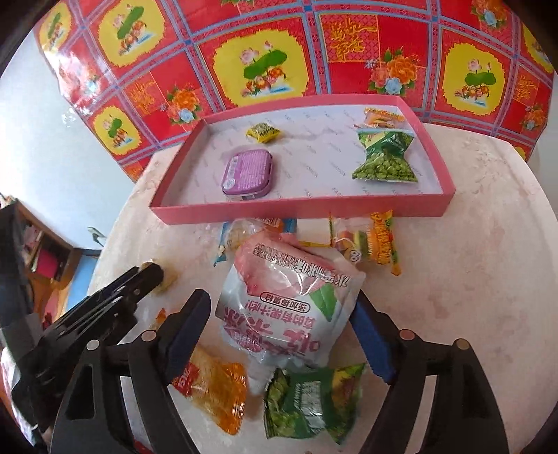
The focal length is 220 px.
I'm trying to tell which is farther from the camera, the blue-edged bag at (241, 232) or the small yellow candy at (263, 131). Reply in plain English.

It would be the small yellow candy.

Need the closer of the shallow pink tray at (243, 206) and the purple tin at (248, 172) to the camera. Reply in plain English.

The nearer one is the shallow pink tray.

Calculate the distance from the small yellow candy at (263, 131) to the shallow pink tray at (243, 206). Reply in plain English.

Somewhere around 117 millimeters.

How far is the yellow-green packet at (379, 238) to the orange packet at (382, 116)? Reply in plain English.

It comes to 159 millimeters.

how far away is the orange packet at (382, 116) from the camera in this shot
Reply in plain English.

It's 197 millimeters away.

